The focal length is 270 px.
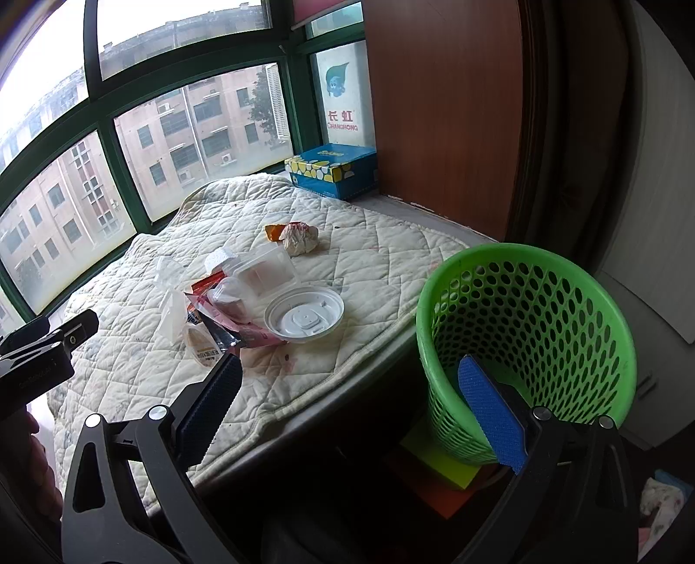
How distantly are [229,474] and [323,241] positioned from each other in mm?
378

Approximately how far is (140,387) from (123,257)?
530 mm

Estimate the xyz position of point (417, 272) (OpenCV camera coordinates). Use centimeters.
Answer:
(9.2, -1.1, 36.0)

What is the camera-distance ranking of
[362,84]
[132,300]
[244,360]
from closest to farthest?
[244,360] < [132,300] < [362,84]

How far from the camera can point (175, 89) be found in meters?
0.50

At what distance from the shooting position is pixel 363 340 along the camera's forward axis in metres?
0.29

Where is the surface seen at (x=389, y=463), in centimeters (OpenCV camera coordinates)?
(6.8, 31.7, 38.2)

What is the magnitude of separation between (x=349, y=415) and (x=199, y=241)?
0.50 m

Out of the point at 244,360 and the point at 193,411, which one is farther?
the point at 244,360

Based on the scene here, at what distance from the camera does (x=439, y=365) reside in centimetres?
20.1

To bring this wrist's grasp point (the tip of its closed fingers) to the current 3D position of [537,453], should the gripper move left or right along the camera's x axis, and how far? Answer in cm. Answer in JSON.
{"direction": "right", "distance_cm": 4.9}

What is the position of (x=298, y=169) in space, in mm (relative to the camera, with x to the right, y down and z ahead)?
(-128, -274, 616)

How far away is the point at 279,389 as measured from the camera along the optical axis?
0.26 meters

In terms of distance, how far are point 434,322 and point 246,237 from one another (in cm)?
39.9

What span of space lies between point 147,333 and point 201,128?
64.7 cm

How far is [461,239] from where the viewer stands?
421 mm

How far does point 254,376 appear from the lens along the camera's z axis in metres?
0.27

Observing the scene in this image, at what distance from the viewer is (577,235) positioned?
1.668ft

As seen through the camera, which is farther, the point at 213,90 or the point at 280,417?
the point at 213,90

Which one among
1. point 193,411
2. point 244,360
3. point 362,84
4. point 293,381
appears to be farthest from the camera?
point 362,84

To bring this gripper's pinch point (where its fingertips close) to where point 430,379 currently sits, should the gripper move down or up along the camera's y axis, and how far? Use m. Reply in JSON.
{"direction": "down", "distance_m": 0.042}

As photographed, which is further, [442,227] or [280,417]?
[442,227]

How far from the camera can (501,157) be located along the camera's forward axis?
1.043ft

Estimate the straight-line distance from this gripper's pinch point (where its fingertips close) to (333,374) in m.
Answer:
0.16

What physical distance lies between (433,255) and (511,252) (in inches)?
4.68

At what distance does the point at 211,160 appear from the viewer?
718 millimetres

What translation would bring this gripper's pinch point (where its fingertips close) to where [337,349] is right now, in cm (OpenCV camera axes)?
(-1.5, 4.0, 16.0)
